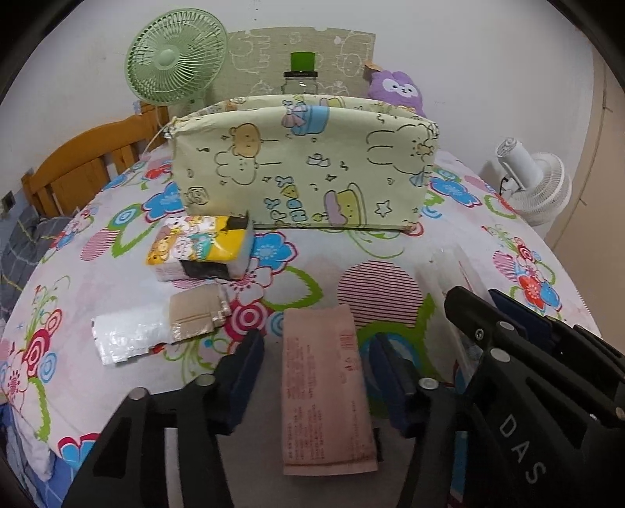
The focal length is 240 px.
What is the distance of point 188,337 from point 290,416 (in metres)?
0.071

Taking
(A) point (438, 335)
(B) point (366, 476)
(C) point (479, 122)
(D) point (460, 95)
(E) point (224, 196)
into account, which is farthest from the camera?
(C) point (479, 122)

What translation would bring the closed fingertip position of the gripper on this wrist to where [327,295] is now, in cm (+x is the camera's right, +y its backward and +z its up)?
(0.8, -2.1, 2.1)

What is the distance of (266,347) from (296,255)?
7.4 cm

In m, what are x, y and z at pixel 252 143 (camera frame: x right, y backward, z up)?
(-0.041, -0.137, 0.085)

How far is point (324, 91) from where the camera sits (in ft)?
1.624

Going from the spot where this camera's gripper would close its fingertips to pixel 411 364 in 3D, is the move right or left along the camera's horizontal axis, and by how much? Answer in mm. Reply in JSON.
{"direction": "right", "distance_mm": 38}

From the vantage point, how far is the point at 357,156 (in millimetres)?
149

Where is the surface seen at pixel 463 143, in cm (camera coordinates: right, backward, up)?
(47.6, -58.2, 41.7)

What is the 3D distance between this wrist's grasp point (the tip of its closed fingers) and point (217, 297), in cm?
6.1

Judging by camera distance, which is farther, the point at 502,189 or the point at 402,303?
the point at 502,189

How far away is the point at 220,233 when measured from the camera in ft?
0.492

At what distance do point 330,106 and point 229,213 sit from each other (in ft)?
0.603

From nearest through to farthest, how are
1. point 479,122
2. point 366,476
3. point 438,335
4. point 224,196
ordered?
point 366,476 → point 438,335 → point 224,196 → point 479,122

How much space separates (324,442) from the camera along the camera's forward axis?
81 millimetres

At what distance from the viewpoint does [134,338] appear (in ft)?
0.347

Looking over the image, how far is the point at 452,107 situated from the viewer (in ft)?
1.642

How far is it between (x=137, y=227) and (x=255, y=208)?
14.8cm

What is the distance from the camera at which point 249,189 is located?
161 mm

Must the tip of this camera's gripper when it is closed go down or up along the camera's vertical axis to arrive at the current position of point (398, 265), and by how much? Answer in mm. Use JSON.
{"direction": "up", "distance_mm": 40}

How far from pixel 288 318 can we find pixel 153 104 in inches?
19.88

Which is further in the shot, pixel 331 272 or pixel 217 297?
pixel 331 272

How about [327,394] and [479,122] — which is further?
[479,122]

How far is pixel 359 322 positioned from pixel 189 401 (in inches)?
3.98

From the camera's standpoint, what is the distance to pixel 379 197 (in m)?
0.173

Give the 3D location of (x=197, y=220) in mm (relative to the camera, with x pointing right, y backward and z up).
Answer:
(-89, -163, 39)

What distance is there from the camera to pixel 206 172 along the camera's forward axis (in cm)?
14.6
